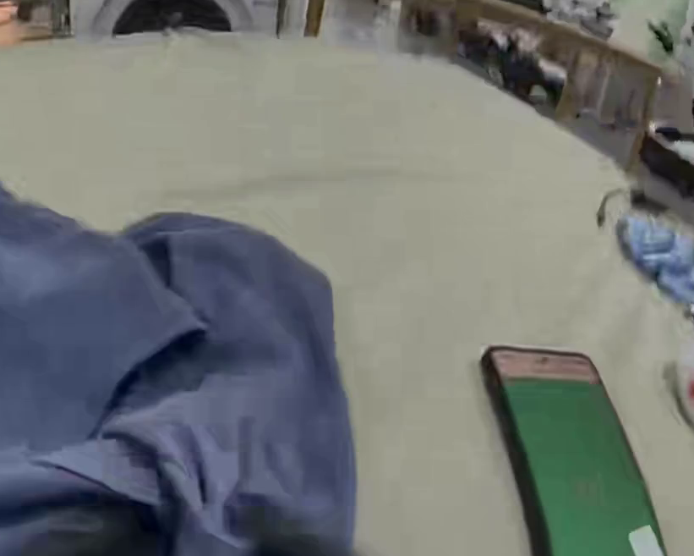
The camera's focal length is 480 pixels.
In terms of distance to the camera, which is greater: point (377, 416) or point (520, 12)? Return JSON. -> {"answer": "point (520, 12)"}
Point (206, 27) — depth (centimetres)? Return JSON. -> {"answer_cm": 122.0}
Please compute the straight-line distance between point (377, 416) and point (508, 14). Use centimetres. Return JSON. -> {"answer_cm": 155.0}
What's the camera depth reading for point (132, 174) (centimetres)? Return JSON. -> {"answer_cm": 32.5}
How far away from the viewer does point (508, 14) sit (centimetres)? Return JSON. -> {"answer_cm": 137.3}
